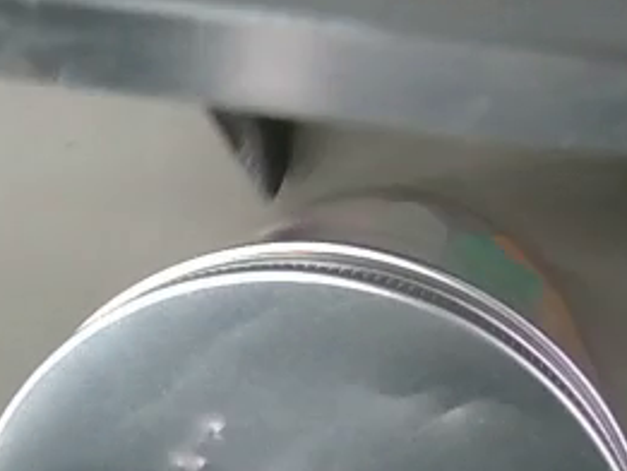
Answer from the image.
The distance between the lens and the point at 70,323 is 21.3 cm.
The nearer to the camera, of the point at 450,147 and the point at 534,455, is the point at 534,455.
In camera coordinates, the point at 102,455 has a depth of 10.7 cm.
